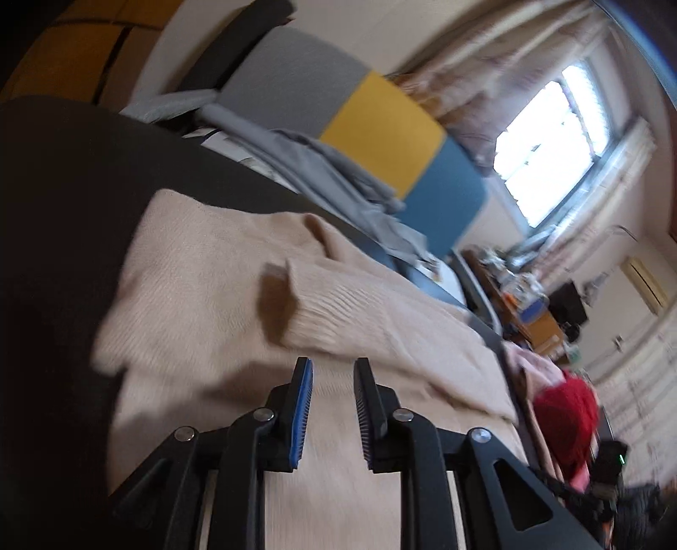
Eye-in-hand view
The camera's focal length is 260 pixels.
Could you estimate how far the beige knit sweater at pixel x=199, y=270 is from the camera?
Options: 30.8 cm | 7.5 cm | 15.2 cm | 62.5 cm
15.2 cm
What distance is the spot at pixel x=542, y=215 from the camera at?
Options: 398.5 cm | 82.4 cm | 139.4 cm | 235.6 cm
139.4 cm
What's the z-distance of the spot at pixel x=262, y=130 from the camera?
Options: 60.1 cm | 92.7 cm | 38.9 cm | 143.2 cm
60.1 cm
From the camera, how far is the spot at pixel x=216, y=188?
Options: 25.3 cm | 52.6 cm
25.3 cm
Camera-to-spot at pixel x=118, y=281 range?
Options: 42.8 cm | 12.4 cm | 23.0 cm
12.4 cm
